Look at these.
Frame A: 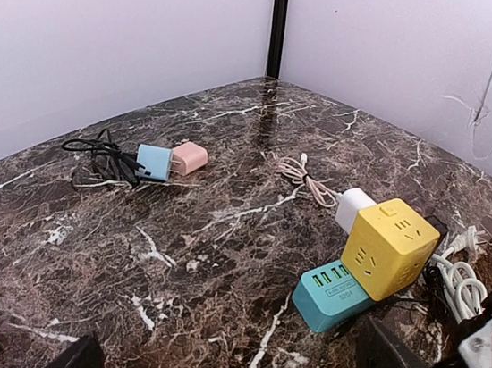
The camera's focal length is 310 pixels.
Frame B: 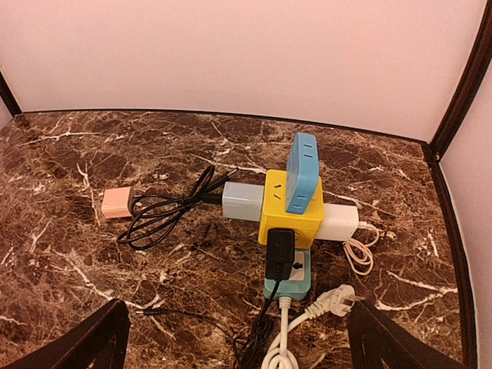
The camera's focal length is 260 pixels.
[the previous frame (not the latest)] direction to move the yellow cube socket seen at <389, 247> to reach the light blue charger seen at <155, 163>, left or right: left
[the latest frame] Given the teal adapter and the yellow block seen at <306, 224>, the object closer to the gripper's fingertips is the teal adapter.
